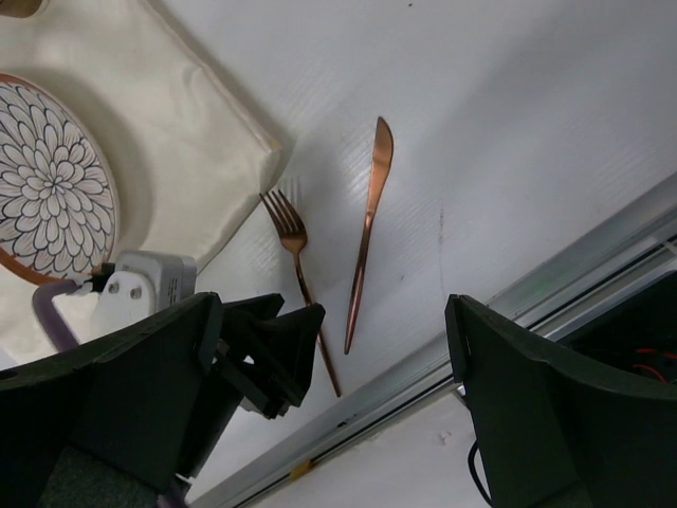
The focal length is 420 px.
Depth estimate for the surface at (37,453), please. around 6.7 centimeters
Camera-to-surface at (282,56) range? around 31.7 centimeters
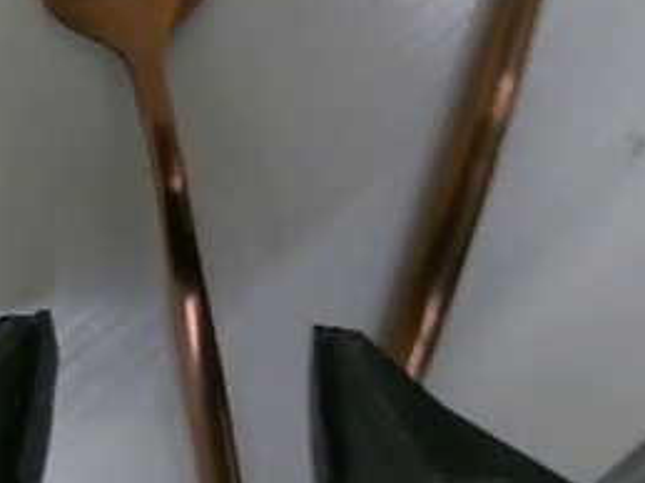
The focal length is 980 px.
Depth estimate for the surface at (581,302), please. around 19.6 centimeters
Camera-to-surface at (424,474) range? around 8.9 centimeters
